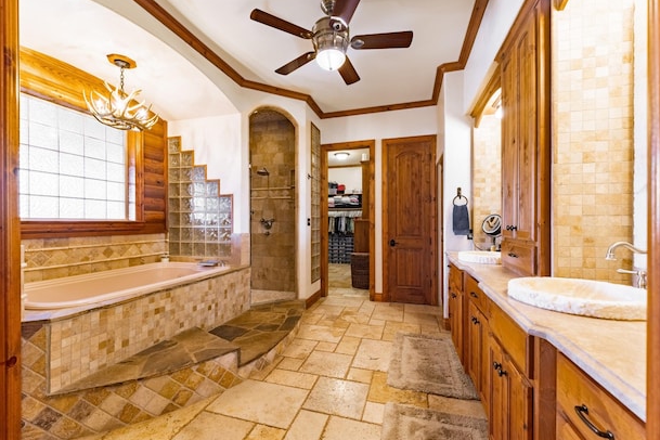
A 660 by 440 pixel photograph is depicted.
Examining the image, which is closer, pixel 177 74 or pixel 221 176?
pixel 177 74

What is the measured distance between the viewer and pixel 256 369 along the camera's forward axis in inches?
87.4

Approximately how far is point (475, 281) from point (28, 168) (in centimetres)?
376

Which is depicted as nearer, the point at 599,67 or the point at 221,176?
the point at 599,67

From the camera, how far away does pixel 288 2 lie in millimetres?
2175

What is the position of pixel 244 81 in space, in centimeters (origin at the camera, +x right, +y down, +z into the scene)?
(-103, -166, 340)

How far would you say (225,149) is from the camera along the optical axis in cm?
347

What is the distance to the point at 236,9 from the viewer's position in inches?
87.6

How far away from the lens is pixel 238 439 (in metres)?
1.56

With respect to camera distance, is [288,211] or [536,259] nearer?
[536,259]

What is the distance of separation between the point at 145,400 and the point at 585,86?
292 cm

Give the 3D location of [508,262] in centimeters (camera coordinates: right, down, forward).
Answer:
(114, 27, 180)

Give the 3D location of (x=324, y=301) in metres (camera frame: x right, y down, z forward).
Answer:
(-0.08, 1.19, 4.10)

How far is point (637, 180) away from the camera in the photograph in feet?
4.08

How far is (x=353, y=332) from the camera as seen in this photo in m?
3.02

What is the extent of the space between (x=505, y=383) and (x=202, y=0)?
3044 millimetres

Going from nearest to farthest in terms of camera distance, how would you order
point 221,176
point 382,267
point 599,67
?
point 599,67, point 221,176, point 382,267

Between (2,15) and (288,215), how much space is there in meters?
3.32

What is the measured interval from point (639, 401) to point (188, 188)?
4.03 meters

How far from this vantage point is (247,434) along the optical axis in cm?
160

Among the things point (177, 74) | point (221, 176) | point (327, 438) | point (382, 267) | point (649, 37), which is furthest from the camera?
point (382, 267)

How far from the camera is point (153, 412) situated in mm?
1745

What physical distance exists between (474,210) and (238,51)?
2850mm
